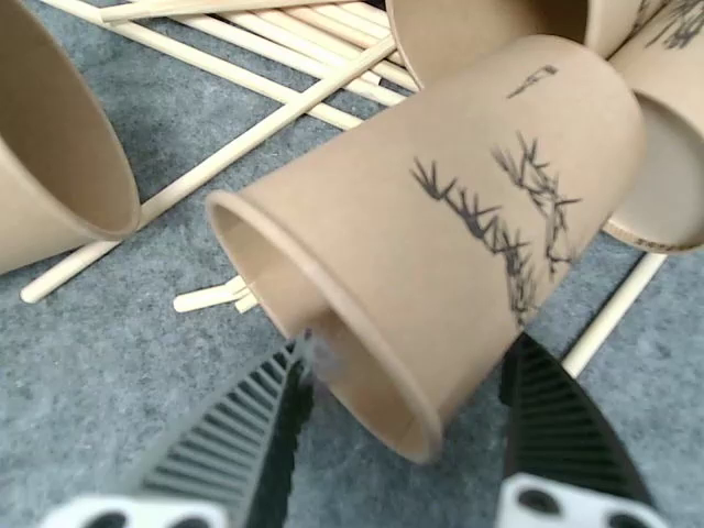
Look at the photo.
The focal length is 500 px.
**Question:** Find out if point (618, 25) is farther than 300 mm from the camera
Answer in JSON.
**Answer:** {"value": false}

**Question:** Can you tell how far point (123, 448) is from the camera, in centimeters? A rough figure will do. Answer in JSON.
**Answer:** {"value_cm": 15}

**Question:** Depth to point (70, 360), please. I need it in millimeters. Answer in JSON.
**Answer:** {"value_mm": 153}

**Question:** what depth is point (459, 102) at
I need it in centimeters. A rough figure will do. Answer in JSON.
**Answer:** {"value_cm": 11}

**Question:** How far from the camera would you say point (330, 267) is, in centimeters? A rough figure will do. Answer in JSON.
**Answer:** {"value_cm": 8}

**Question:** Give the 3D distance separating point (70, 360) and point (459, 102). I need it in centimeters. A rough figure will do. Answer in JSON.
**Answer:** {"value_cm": 13}

